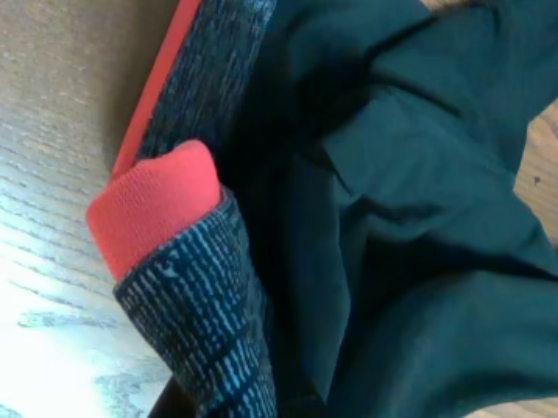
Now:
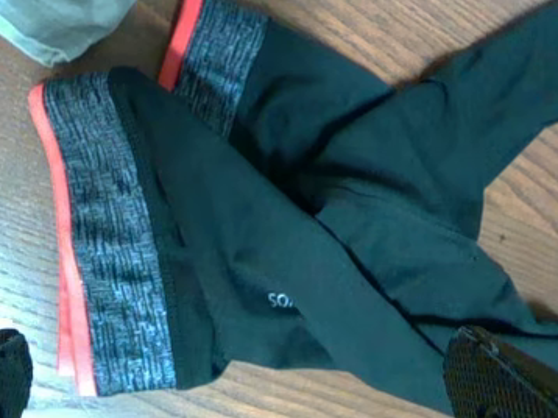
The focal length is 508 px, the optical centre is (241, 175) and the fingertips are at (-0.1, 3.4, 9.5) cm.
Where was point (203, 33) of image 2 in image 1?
out of view
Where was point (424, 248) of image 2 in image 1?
[462, 177]
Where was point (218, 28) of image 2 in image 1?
out of view
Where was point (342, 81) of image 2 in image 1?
[381, 5]
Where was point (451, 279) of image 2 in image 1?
[484, 215]
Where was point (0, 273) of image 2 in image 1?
[19, 185]
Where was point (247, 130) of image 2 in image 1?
[277, 52]
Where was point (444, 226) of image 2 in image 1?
[486, 156]
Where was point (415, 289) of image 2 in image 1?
[447, 222]
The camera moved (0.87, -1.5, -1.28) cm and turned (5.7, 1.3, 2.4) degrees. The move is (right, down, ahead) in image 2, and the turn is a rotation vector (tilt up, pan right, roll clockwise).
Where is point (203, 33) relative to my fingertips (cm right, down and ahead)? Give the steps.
Same point in image 1: out of view, so can't triangulate
Depth ≈ 26.2 cm
Right of the camera = (x - centre x) * depth / focal length = (203 - 241) * 26.2 / 508 = -2.0 cm
Down from the camera = (y - centre y) * depth / focal length = (33 - 175) * 26.2 / 508 = -7.3 cm
From the fingertips = (right, down, depth) - fingertips = (-2.0, -7.3, 26.2) - (-0.1, 3.4, 9.5) = (-1.9, -10.7, 16.7) cm
Would the fingertips close on that exact spot? no
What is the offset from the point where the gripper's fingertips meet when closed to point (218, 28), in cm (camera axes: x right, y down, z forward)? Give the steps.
Same point in image 1: out of view, so can't triangulate
Depth ≈ 26.3 cm
Right of the camera = (x - centre x) * depth / focal length = (218 - 241) * 26.3 / 508 = -1.2 cm
Down from the camera = (y - centre y) * depth / focal length = (28 - 175) * 26.3 / 508 = -7.6 cm
From the fingertips = (right, down, depth) - fingertips = (-1.2, -7.6, 26.3) - (-0.1, 3.4, 9.5) = (-1.1, -11.0, 16.8) cm
Would the fingertips close on that exact spot? no
